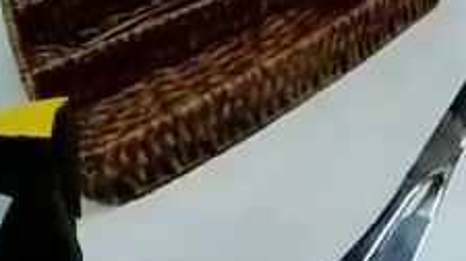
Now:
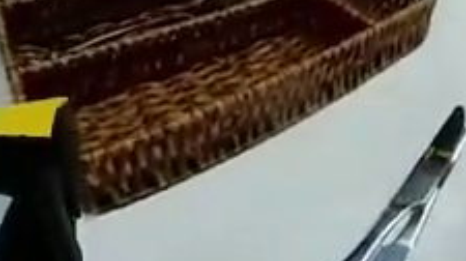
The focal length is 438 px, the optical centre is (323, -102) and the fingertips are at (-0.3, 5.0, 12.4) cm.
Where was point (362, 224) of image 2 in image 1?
[382, 197]
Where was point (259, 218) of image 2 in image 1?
[277, 197]
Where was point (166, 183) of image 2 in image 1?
[183, 168]
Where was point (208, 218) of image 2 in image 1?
[225, 202]
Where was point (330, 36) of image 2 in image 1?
[342, 4]
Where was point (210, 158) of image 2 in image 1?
[225, 139]
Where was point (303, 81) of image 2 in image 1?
[314, 54]
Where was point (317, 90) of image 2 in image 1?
[330, 61]
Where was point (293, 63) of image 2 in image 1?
[304, 36]
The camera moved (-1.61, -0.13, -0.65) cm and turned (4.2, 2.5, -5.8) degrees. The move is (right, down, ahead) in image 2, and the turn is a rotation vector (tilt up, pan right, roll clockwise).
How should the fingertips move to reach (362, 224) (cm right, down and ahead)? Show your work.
In image 1: (382, 197)
Lens distortion: too large to triangulate
Depth by eye ≈ 19.8 cm
Right of the camera ≈ 2.2 cm
Down from the camera ≈ 18.5 cm
From the fingertips = (right, down, depth) − fingertips = (2.2, 18.5, 19.8) − (-0.3, 5.0, 12.4) = (2.5, 13.5, 7.4) cm
Would closing now pinch that exact spot? no
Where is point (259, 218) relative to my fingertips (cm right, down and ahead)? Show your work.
In image 1: (277, 197)
Lens distortion: large, but it has little effect on this depth
Without the rotation = (277, 197) rotated by (-4.2, -2.5, 5.8) degrees = (221, 241)
Parallax in x = 221 − 259 = -38 px
Pixels from centre = 221 − 323 = -102 px
Depth = (focal length × move right − pixels from centre × move ahead) ÷ parallax = (438 × (-1.61) − (-102) × (-0.65)) ÷ (-38) = (-705.18 − 66.3) ÷ (-38) = -771.48 ÷ (-38) = 20.3 cm
Right of the camera ≈ -3.7 cm
Down from the camera ≈ 18.6 cm
From the fingertips = (right, down, depth) − fingertips = (-3.7, 18.6, 20.3) − (-0.3, 5.0, 12.4) = (-3.4, 13.6, 7.9) cm
Would closing now pinch that exact spot? no
